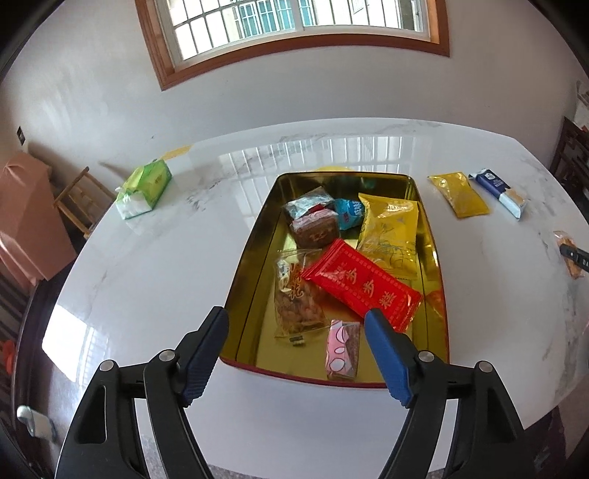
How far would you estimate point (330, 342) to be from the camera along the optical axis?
0.166m

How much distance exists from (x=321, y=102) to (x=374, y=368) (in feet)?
3.750

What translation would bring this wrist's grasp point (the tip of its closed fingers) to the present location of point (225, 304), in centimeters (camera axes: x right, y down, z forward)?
(-5.6, 1.0, 4.4)

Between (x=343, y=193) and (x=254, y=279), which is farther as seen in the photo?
(x=343, y=193)

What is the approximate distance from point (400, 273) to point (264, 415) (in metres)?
0.189

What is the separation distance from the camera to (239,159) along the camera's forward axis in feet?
1.493

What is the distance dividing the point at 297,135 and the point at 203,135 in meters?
0.861

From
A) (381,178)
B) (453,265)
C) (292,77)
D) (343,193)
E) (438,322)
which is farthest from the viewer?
(292,77)

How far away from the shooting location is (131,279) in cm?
28.5

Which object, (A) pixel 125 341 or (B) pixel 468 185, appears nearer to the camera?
(A) pixel 125 341

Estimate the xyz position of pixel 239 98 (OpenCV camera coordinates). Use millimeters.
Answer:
(-282, -754, 931)

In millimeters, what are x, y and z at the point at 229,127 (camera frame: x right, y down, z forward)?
(-349, -648, 1049)

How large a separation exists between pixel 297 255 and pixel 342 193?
11.6 cm

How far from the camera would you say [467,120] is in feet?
2.917

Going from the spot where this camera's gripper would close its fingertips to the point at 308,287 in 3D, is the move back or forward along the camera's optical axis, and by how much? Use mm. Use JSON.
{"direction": "forward", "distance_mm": 72}

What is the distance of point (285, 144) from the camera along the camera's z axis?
0.463 m

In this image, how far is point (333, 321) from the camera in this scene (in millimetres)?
180

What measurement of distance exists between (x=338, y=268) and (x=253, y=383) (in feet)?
0.435

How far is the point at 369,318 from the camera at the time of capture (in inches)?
4.12

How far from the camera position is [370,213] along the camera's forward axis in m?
0.234

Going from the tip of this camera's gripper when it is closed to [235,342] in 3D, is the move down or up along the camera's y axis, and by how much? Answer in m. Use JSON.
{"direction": "down", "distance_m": 0.049}

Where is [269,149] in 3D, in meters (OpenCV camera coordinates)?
(-0.057, -0.220, 0.462)

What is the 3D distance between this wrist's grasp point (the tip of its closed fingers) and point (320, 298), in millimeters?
75

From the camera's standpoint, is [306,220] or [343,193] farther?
[343,193]

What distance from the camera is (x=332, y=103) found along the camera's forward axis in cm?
95.0

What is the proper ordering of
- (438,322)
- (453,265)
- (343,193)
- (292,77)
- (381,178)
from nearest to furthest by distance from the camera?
1. (438,322)
2. (453,265)
3. (381,178)
4. (343,193)
5. (292,77)

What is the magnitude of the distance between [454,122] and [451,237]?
4.049 ft
